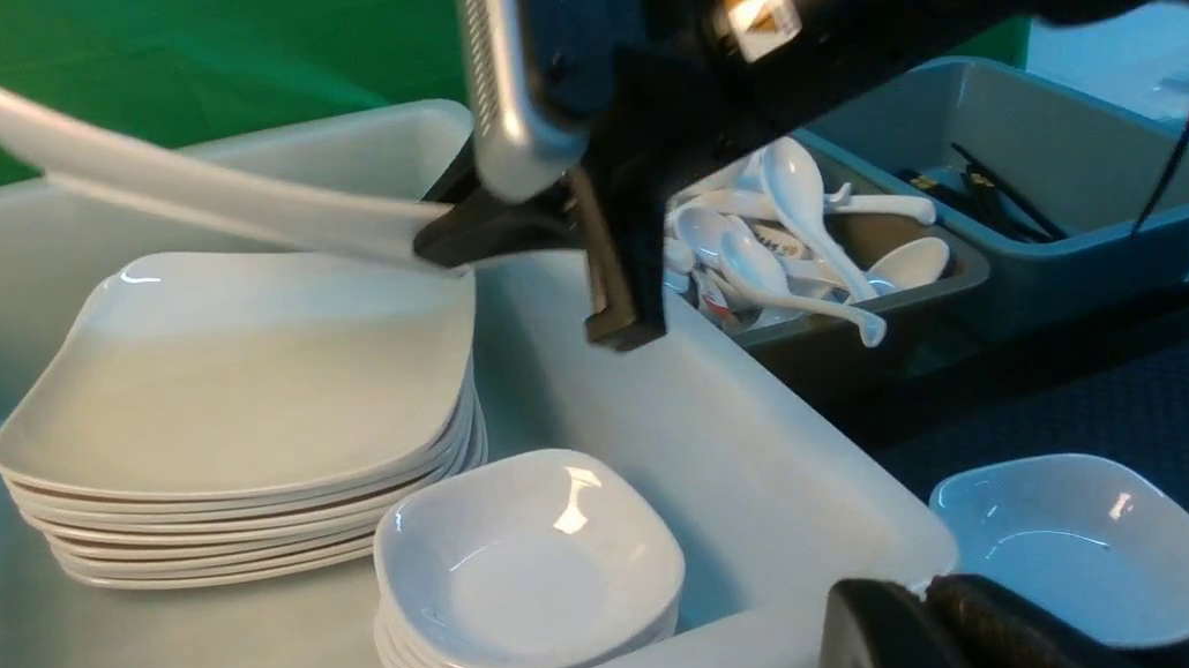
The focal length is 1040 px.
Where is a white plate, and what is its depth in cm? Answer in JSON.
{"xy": [253, 374], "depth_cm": 59.9}
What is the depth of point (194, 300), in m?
0.670
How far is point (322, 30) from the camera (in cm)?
71.5
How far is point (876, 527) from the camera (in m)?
0.379
